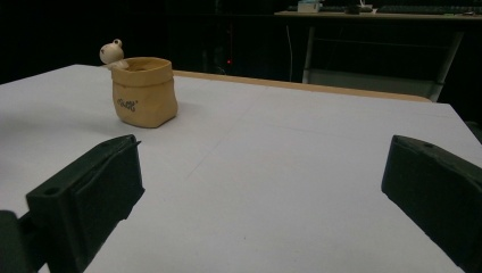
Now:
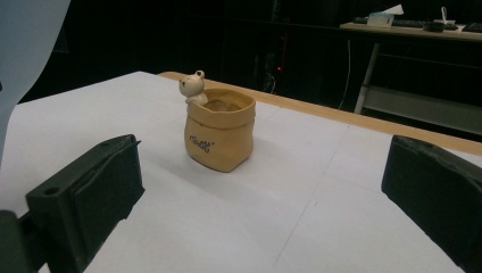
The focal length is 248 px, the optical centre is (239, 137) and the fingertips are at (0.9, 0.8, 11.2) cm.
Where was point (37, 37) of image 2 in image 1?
out of view
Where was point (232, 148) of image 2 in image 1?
[154, 104]
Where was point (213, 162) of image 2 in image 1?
[140, 120]
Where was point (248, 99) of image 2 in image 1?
[165, 62]
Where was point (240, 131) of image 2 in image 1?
[160, 88]
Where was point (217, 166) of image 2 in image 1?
[145, 123]
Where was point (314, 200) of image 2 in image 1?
[226, 138]
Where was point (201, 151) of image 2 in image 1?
[129, 112]
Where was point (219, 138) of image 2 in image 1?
[141, 95]
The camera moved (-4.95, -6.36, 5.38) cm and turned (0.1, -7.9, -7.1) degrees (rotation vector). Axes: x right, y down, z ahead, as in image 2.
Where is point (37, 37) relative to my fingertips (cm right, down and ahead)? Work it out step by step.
In image 1: out of view, so can't triangulate
Depth by eye ≈ 13.4 cm
Right of the camera ≈ -11.1 cm
Down from the camera ≈ -5.5 cm
Offset = (right, down, depth) − fingertips = (-11.1, -5.5, 13.4) − (0.9, 0.8, 11.2) = (-12.0, -6.3, 2.2) cm
Between the fingers? no
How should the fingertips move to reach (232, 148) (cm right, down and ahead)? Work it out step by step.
In image 1: (154, 104)
Lens distortion: small
With the camera's turn undone = (154, 104) rotated by (-0.1, 7.9, 7.1) degrees = (195, 98)
Disparity in y = 98 − 148 = -50 px
Pixels from centre = 98 − 137 = -39 px
Depth = (focal length × move down − pixels from centre × move ahead) / disparity = (248 × (-6.36) − (-39) × 5.38) / (-50) = (-1577.28 − (-209.82)) / (-50) = -1367.46 / (-50) = 27.3 cm
Right of the camera = (x − centre x) × depth / focal length = (232 − 239) × 27.3 / 248 = -0.8 cm
Down from the camera = (y − centre y) × depth / focal length = (148 − 137) × 27.3 / 248 = 1.2 cm
Offset = (right, down, depth) − fingertips = (-0.8, 1.2, 27.3) − (0.9, 0.8, 11.2) = (-1.7, 0.4, 16.1) cm
Between the fingers? no
